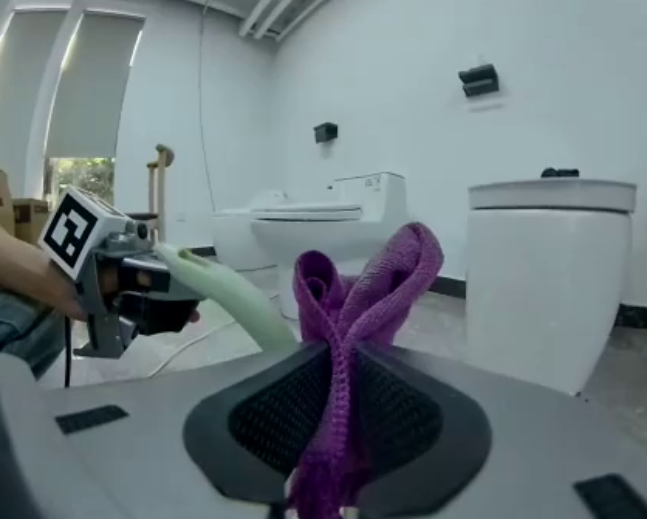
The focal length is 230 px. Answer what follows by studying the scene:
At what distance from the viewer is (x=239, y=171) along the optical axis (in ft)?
7.412

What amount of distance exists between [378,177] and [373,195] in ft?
0.294

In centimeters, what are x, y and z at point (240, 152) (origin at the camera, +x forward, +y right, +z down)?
(222.7, -87.4, -108.6)

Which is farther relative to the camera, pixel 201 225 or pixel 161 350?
pixel 201 225

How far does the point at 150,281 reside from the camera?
20.7cm

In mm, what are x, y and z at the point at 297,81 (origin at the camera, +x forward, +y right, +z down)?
(1845, -272, -1659)

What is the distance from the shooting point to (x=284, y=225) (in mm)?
760

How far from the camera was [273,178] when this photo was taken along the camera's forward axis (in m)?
2.345

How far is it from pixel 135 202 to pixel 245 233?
1.246 metres

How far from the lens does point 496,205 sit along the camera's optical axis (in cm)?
31.4

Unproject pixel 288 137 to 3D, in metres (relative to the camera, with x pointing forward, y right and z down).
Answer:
(2.044, -0.348, -1.152)

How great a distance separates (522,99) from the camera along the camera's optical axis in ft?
2.144

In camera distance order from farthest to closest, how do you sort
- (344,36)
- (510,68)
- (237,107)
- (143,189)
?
(237,107) > (143,189) > (344,36) > (510,68)

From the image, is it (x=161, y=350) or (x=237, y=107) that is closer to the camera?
(x=161, y=350)

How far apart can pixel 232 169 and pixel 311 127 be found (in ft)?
3.140

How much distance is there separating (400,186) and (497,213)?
74.9 cm

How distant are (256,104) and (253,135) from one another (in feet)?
1.187

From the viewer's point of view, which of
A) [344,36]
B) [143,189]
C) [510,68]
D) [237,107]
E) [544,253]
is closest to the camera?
[544,253]

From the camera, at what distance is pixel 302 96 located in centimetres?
181.3

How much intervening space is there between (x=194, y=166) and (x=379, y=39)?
193.2cm

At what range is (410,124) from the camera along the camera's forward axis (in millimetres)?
1108

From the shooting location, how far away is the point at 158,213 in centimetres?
76.9

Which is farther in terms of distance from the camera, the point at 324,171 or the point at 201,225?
the point at 201,225
